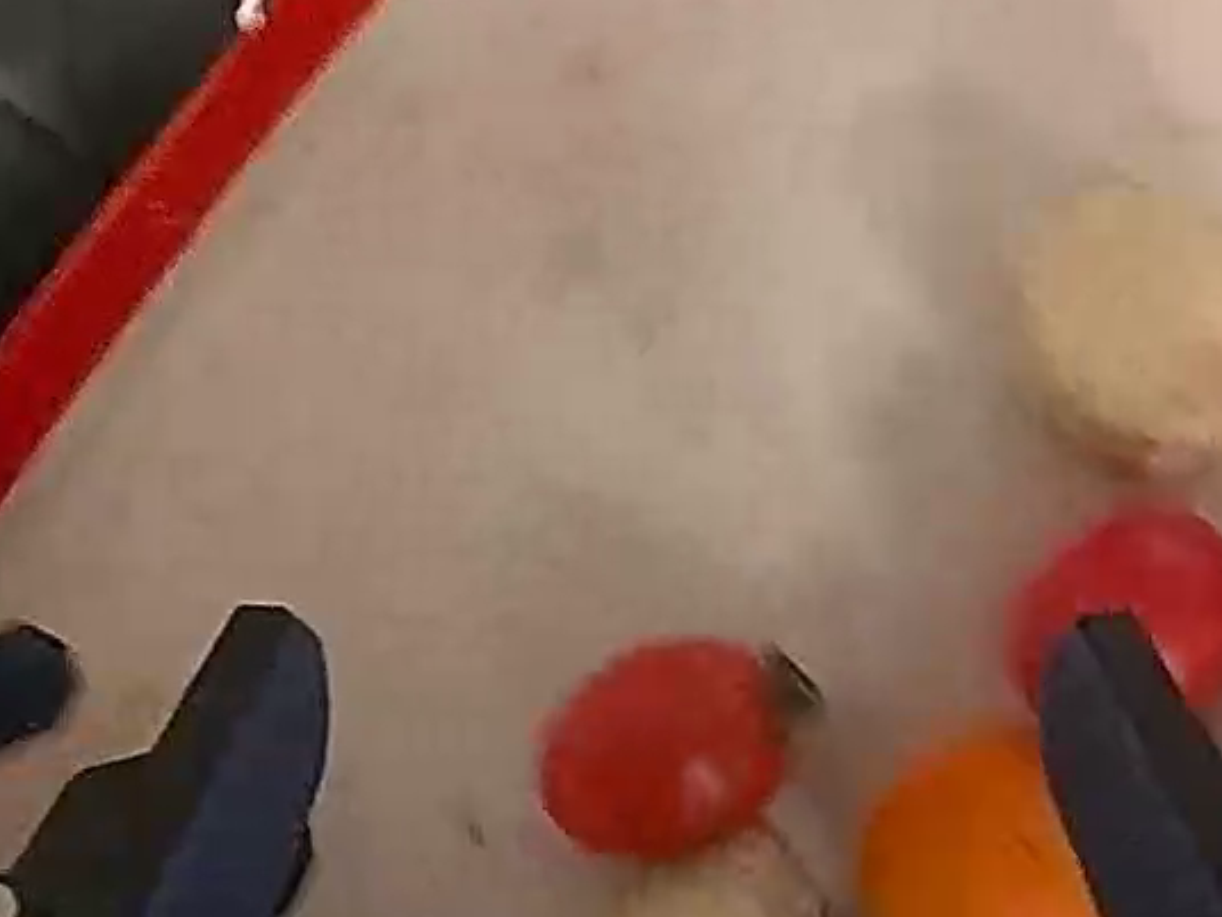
Which way, up or down in the image, would the red-rimmed white tray at <555, 299> have to slide to end up at the small red tomato at <669, 753>?
down
Is the small red tomato at <669, 753> narrow enough for a 0.05 m grip?
Yes.
